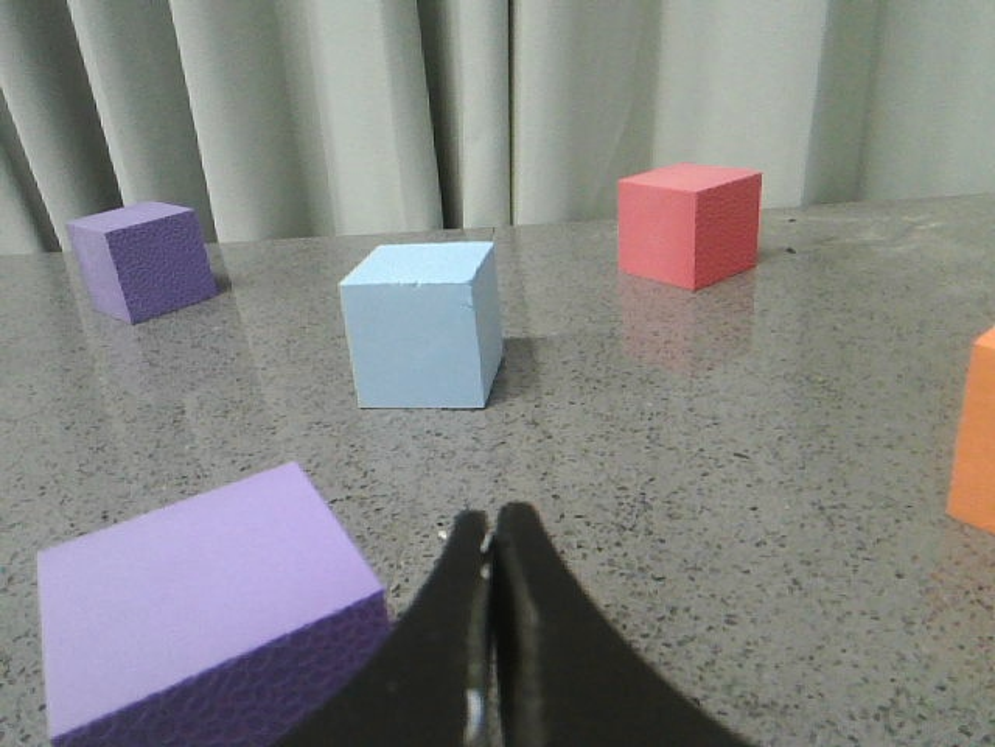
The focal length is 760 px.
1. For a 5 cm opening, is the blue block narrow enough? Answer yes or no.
no
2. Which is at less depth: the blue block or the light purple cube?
The light purple cube is closer to the camera.
